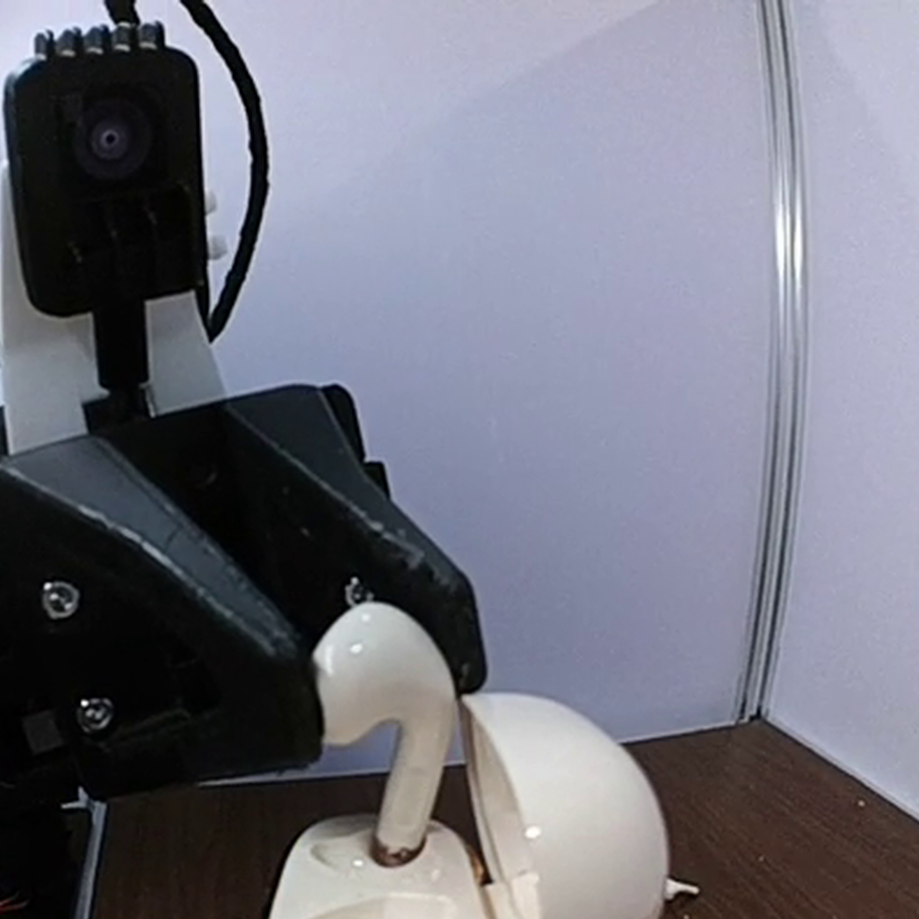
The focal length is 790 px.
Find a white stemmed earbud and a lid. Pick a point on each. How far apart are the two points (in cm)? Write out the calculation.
White stemmed earbud: at (384, 674), depth: about 8.6 cm
Lid: at (569, 818), depth: about 7.4 cm
Offset across the image: about 2.2 cm
Depth offset = 8.6 - 7.4 = 1.2 cm
Distance = sqrt(offset across the image^2 + depth offset^2) = sqrt(2.2^2 + 1.2^2) = 2.5 cm
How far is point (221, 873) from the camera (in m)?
0.551
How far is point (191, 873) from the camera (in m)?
0.547
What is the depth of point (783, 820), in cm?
60.0
